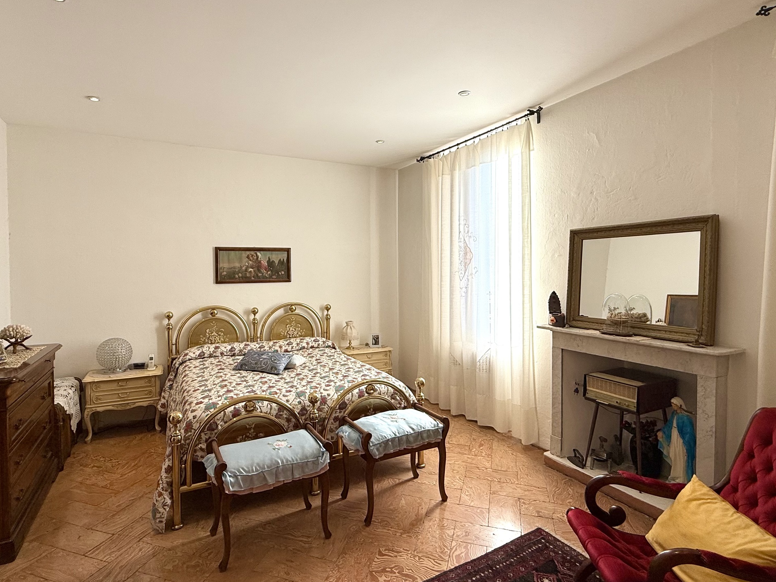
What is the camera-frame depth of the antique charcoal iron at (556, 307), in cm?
327.9
